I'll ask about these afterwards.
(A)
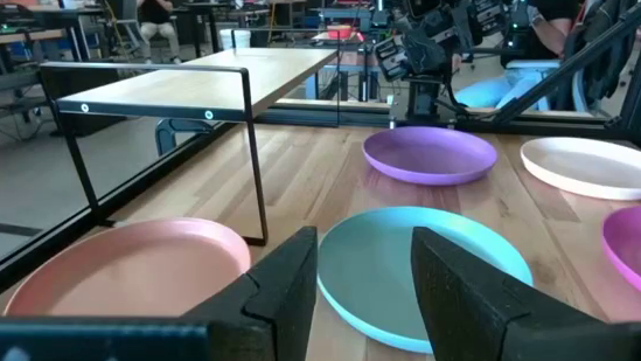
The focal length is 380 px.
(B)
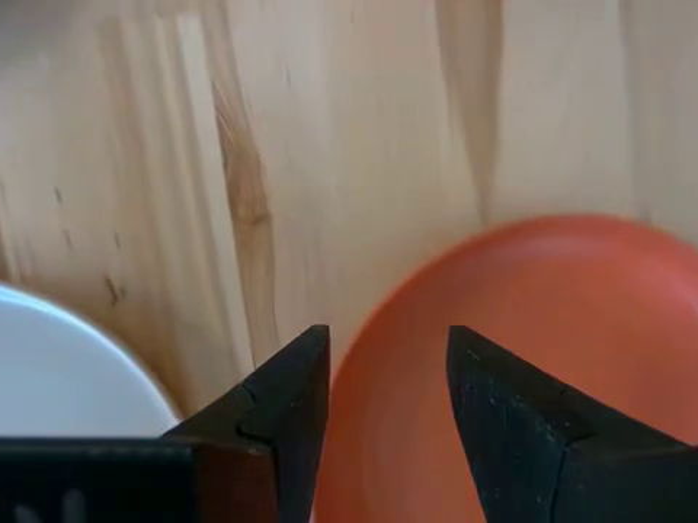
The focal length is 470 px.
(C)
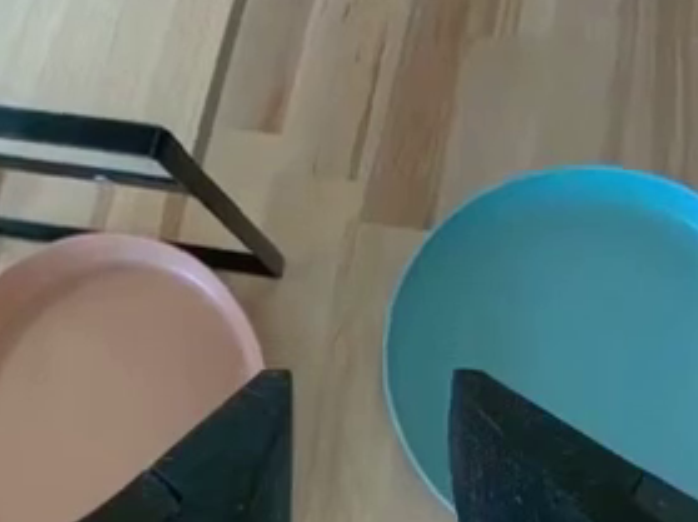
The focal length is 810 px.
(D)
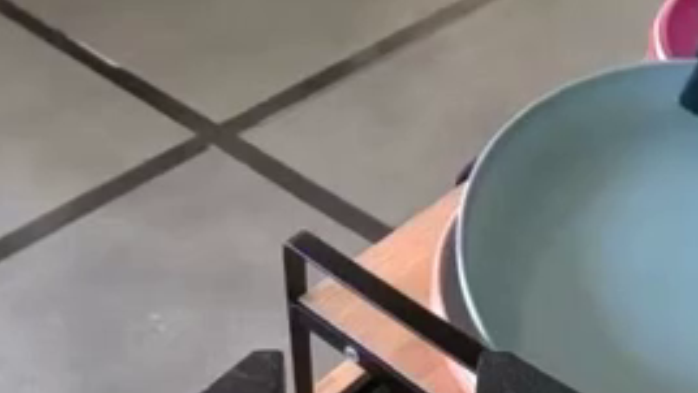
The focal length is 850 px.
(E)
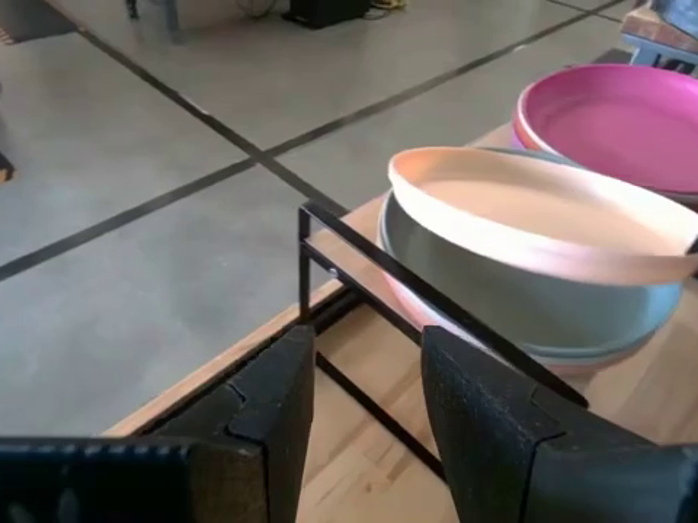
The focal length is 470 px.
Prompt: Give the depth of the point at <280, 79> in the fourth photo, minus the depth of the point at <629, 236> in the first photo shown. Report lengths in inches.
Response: 86.0 inches

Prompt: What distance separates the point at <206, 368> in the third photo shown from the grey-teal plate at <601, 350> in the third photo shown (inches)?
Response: about 7.6 inches

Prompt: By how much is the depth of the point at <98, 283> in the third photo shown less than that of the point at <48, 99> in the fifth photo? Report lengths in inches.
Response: 79.8 inches

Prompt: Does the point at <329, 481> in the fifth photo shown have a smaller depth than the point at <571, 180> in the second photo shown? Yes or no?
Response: no

